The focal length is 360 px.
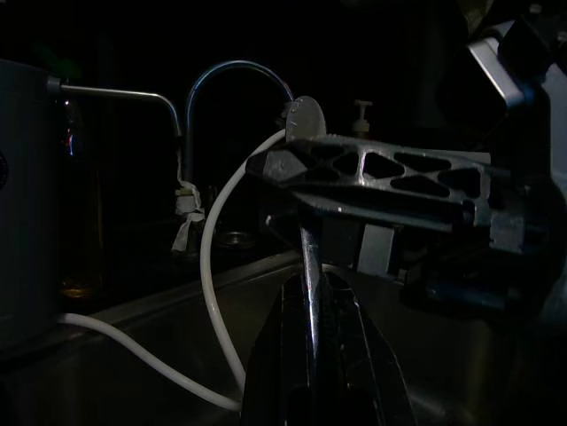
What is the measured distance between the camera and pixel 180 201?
0.511 meters

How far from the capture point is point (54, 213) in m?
0.336

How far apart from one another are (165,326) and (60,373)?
12.4cm

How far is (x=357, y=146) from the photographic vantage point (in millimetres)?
106

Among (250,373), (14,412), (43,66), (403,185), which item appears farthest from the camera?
(43,66)

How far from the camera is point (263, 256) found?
601 mm

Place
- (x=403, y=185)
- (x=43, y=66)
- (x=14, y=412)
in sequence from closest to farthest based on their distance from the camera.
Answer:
(x=403, y=185) → (x=14, y=412) → (x=43, y=66)

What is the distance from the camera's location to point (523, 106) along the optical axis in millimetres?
117

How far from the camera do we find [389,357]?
7.2cm

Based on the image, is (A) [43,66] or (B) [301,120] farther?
(A) [43,66]

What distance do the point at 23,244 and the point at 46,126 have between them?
0.105 meters

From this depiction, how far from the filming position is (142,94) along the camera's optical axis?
338 millimetres

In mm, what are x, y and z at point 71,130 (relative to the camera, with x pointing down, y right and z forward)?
(-88, -225, 377)

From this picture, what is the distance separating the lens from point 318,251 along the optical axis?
0.095 metres

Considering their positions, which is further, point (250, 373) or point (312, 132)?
point (312, 132)

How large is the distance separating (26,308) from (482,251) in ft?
1.226

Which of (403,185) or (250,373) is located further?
(403,185)

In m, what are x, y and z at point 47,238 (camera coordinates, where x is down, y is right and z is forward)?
(0.023, -0.220, 0.331)

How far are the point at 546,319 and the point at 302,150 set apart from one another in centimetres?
8.8

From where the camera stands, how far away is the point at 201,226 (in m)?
0.515

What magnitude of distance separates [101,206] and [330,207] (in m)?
0.393

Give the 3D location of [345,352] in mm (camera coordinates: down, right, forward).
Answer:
(28, 12, 73)

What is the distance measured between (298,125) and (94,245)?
0.387 meters
